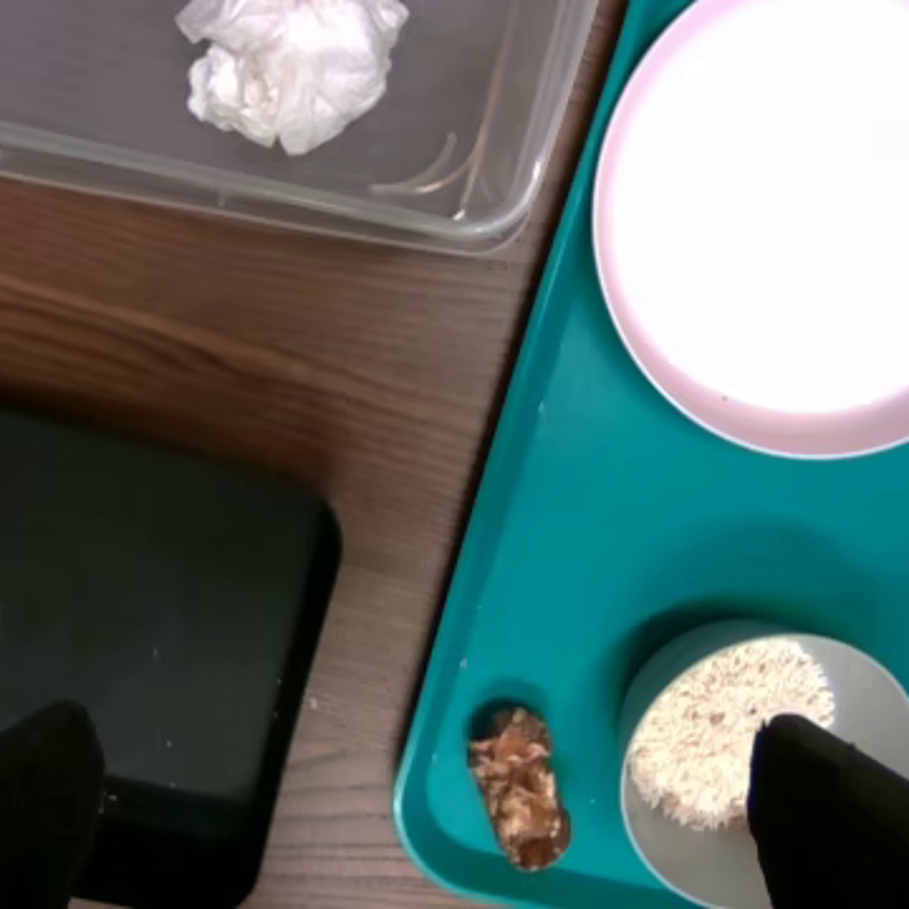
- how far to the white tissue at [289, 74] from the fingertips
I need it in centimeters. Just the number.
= 24.5
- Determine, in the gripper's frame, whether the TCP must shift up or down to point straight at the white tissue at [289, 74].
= up
